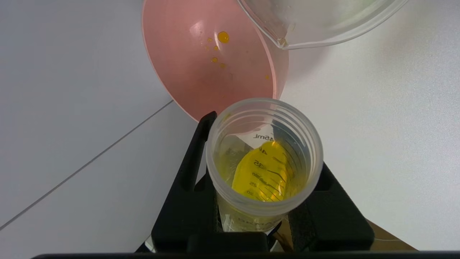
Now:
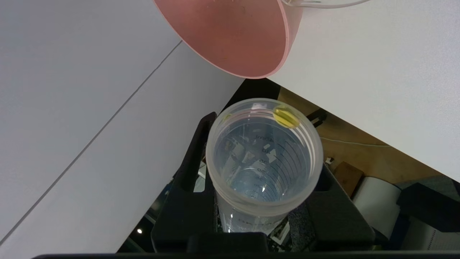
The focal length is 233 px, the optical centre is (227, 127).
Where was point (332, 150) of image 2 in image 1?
hidden
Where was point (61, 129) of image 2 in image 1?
[14, 178]
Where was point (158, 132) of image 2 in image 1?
[127, 197]
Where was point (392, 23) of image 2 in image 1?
[362, 95]
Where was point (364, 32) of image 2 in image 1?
[339, 102]
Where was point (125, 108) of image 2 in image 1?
[96, 164]
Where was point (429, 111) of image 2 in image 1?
[406, 181]
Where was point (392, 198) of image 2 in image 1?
out of view
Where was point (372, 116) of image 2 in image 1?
[353, 187]
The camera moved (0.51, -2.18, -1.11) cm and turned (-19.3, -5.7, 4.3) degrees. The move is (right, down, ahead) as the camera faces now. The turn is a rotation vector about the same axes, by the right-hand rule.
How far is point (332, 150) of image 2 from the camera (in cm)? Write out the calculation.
Match in image 1: hidden, so can't triangulate
Depth by eye ≈ 167.4 cm
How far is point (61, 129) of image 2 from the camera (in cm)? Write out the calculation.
Match in image 1: (14, 178)
Lens distortion: small
Corrected for the turn = (14, 178) rotated by (19.3, 5.7, -4.3) degrees = (59, 111)
Disparity in y = 111 − 129 = -18 px
Pixels from centre = 111 − 127 = -16 px
Depth = (focal length × move down − pixels from centre × move ahead) / disparity = (233 × (-2.18) − (-16) × (-1.11)) / (-18) = (-507.94 − 17.76) / (-18) = -525.7 / (-18) = 29.2 cm
